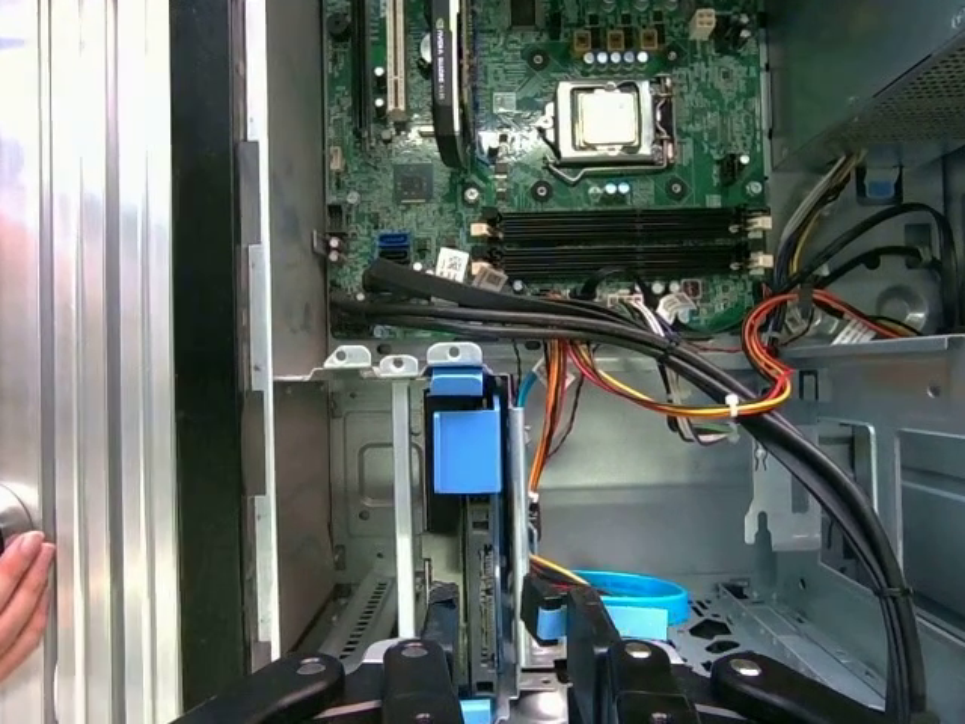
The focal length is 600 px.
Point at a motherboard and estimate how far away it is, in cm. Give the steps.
Pixel: (534, 147)
Opposite edges: (326, 165), (766, 165)
Apparent size = 766 − 326 = 440 px
True size ≈ 24.6 cm
Distance from the camera = focal length × true size / apparent size = 600 × 24.6 / 440 = 33.5 cm
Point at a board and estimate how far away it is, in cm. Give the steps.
Pixel: (389, 181)
Opposite edges: (326, 147), (763, 147)
Apparent size = 763 − 326 = 437 px
True size ≈ 24.6 cm
Distance from the camera = focal length × true size / apparent size = 600 × 24.6 / 437 = 33.8 cm
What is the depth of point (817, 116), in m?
0.294
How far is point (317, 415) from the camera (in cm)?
32.3
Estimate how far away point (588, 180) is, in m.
0.333
